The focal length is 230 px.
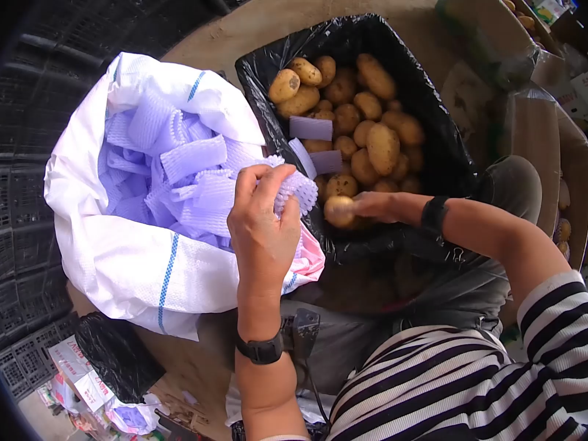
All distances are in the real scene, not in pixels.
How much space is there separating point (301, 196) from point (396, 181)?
0.311 metres

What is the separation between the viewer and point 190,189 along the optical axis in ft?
0.999

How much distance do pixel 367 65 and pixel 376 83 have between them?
0.050m

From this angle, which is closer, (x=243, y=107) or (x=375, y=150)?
(x=243, y=107)

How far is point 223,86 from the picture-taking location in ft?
0.985

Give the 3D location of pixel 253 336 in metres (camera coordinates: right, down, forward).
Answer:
(-0.044, 0.123, 0.215)

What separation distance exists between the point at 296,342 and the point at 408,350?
5.85 inches

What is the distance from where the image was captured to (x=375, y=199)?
1.158ft

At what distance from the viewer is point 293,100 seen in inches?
18.14

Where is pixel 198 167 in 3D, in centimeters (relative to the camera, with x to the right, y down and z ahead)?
(-15.0, -8.4, 32.5)

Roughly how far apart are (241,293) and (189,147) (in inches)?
8.48

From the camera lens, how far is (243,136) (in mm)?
358

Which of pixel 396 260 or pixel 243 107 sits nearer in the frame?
pixel 243 107

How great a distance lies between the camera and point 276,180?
20.6cm

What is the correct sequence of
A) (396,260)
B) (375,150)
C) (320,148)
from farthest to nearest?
(396,260) > (320,148) > (375,150)

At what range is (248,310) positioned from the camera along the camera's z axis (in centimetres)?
21.4

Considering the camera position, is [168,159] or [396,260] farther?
[396,260]

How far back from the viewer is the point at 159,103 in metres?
0.240

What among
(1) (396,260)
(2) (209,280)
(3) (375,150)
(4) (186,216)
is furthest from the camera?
(1) (396,260)

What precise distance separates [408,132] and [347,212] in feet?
0.750

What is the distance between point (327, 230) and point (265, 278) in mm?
254

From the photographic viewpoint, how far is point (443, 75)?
568 millimetres

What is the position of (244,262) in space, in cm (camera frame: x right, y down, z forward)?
(-4.7, 4.0, 21.0)
